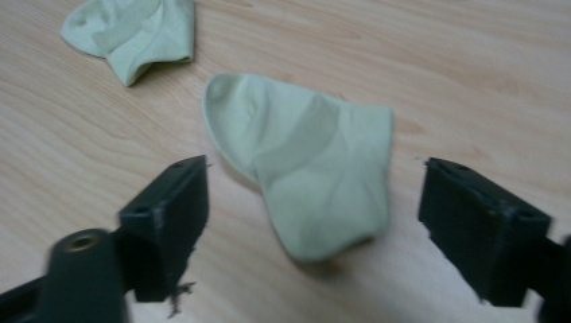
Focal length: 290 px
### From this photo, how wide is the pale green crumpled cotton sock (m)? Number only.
0.089

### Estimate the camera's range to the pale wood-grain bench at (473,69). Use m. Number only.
0.202

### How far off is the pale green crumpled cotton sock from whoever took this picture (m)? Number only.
0.167

